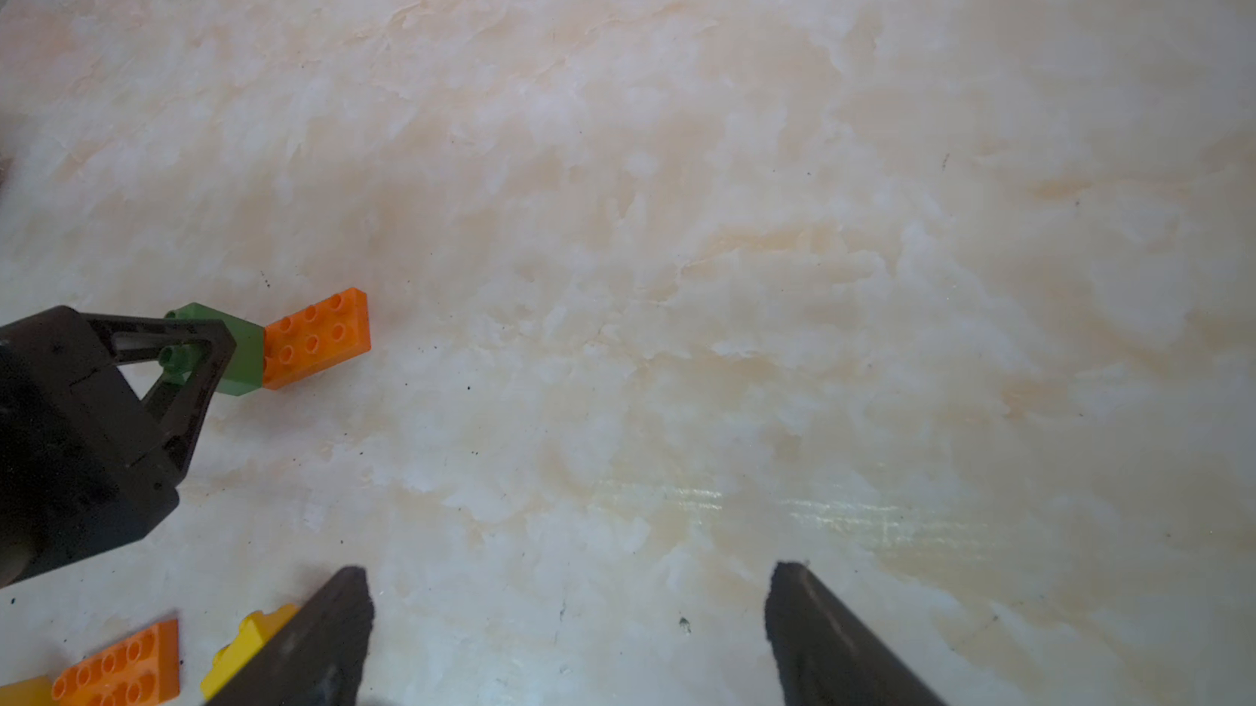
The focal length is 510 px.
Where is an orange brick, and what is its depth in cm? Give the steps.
Position in the image: (321, 335)
Opposite edges: (301, 310), (326, 368)
Span in the image = sqrt((326 - 301)^2 + (368 - 310)^2) = 63 px
True span: about 3.3 cm
Distance = focal length * true span / span in the image = 510 * 3.3 / 63 = 26.7 cm
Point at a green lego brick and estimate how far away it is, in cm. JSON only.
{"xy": [180, 357], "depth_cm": 19.9}
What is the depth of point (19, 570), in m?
0.129
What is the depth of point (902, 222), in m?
0.199
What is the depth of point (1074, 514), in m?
0.157
